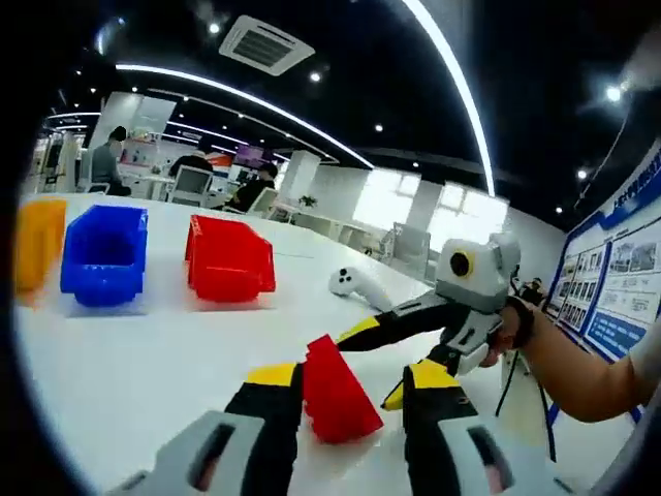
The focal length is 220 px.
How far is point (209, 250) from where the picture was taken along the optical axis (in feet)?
1.05

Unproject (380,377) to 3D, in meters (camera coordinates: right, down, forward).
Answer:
(0.039, 0.123, 0.220)

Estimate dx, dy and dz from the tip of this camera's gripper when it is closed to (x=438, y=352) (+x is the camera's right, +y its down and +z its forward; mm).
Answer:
(74, 16, 25)

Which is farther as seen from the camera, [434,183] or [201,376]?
[434,183]

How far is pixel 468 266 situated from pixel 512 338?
109 mm

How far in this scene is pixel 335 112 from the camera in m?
3.11

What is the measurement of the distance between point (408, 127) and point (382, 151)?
1.31 meters

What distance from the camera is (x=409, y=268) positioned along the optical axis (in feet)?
5.36

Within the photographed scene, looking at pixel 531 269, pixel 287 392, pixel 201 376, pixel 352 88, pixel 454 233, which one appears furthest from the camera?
pixel 454 233

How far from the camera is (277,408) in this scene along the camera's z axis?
0.06 m

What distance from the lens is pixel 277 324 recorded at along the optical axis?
9.93 inches

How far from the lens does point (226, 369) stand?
0.499ft

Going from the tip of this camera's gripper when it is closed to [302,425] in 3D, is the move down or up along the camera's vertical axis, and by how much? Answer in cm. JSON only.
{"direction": "down", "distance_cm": 6.8}

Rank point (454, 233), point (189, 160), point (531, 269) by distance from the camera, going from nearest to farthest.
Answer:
point (189, 160)
point (531, 269)
point (454, 233)

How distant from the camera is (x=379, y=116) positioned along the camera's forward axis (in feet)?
9.58

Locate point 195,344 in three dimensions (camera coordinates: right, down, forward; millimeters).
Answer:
(-140, 72, 159)

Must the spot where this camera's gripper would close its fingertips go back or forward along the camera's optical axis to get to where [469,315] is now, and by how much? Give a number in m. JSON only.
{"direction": "forward", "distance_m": 0.052}

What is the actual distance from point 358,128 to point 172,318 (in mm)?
4373

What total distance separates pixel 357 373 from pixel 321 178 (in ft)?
21.16

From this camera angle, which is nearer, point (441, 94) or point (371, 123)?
point (441, 94)

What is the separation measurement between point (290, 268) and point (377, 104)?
329.2 centimetres

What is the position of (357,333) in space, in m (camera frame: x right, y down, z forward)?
(0.010, 0.056, 0.178)

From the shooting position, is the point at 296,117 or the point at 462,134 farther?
the point at 296,117

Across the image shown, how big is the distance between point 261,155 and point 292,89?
1.26 metres

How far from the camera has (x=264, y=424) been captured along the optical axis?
5.5cm

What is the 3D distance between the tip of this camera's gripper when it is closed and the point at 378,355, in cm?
16.0

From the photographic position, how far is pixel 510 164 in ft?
8.19
